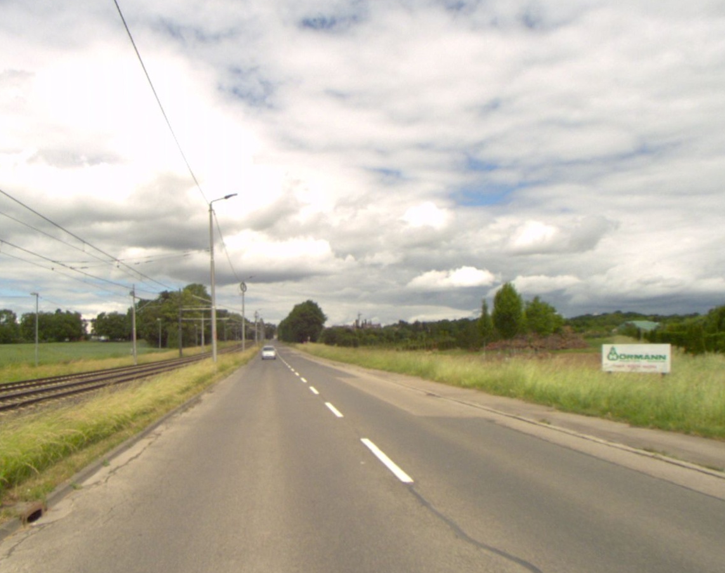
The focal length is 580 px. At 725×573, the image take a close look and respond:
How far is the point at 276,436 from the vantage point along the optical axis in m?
10.2

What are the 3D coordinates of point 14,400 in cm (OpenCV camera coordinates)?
(-1181, 376, 1750)

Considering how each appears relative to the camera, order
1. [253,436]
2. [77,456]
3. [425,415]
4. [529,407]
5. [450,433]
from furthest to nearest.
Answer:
[529,407] → [425,415] → [450,433] → [253,436] → [77,456]

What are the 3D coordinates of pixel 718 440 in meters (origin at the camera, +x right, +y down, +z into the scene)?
(5.32, 2.41, 9.69)

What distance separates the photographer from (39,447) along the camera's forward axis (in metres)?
5.78

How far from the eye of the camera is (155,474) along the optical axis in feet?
23.6

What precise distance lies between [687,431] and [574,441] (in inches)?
67.7

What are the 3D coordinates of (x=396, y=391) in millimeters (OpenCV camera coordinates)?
(983, 3713, 20414)

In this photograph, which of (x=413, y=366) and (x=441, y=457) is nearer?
(x=441, y=457)

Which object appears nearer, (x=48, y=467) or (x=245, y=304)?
(x=48, y=467)

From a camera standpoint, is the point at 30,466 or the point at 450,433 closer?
the point at 30,466

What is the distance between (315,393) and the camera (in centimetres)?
1868

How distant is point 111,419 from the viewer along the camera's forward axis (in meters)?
8.18

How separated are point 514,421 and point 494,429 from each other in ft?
3.37

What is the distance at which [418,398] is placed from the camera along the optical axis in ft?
59.9

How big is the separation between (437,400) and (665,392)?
21.8ft

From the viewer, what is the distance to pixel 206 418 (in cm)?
1285

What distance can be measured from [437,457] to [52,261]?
24997 millimetres

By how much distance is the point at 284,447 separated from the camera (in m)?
9.11

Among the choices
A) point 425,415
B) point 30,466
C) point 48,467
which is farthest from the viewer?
point 425,415

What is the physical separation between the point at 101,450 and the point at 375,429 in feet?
16.7

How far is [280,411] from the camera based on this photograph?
549 inches

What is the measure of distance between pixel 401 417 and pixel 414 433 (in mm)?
2304
